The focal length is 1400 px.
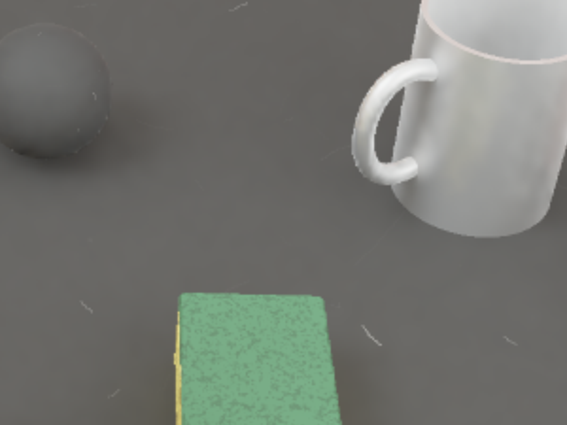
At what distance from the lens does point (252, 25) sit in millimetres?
811

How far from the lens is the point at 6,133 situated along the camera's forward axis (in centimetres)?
66.3

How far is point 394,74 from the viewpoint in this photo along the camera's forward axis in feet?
2.071

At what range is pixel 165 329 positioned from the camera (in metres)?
0.611

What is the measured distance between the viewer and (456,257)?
26.31 inches

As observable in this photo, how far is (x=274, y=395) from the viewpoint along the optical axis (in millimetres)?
537

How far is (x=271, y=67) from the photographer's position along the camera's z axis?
77.9cm
